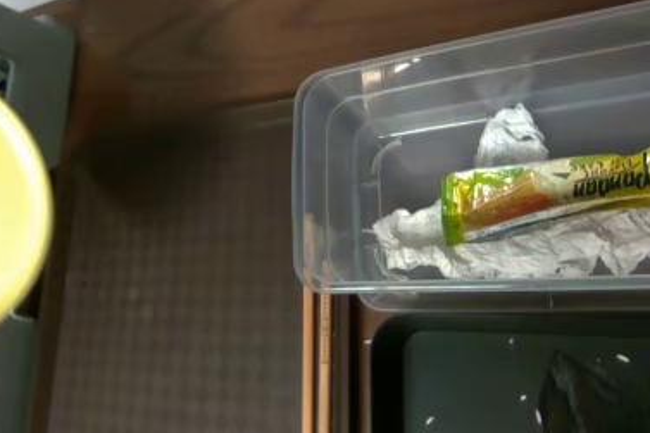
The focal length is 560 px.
How far must the end effector move forward until its tips are level with the green-and-yellow wrapper at 499,199? I need it in centimetres. Reply in plain English. Answer: Looking down the gripper's axis, the fingertips are behind the green-and-yellow wrapper at 499,199 by 22.9 cm.
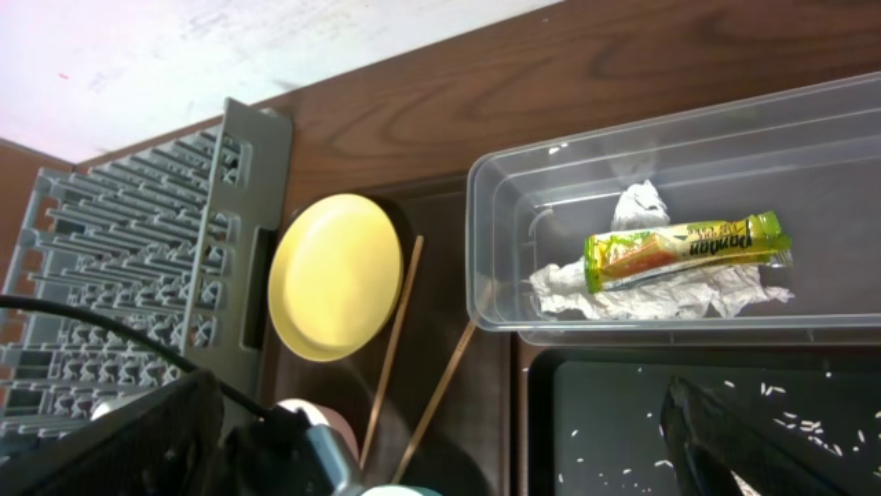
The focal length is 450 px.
How far must the end effector move forward until its tips are level with the chopstick at 420,239? I need it in centimetres. Reply in plain English. Answer: Looking down the gripper's axis, the fingertips are behind the chopstick at 420,239 by 35.9 cm.
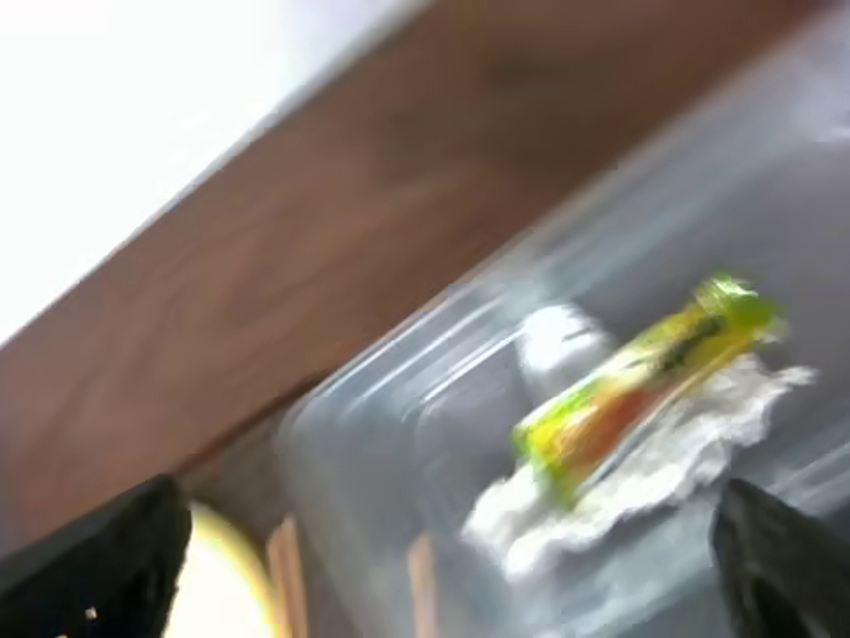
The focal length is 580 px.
How far must the end effector move forward until its tips are level with the green-and-yellow wrapper at 587,424? I need it in centimetres. Reply in plain English. Answer: Looking down the gripper's axis, the fingertips are behind the green-and-yellow wrapper at 587,424 by 16.0 cm.
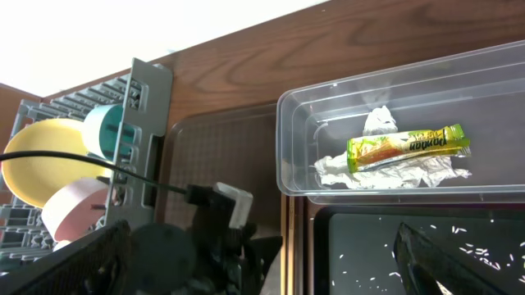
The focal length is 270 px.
How far must the end effector move forward until its tips are level with the green-and-yellow wrapper at 374,151? I need it in centimetres. Reply in plain English. Answer: Looking down the gripper's axis, the fingertips are behind the green-and-yellow wrapper at 374,151 by 22.9 cm.
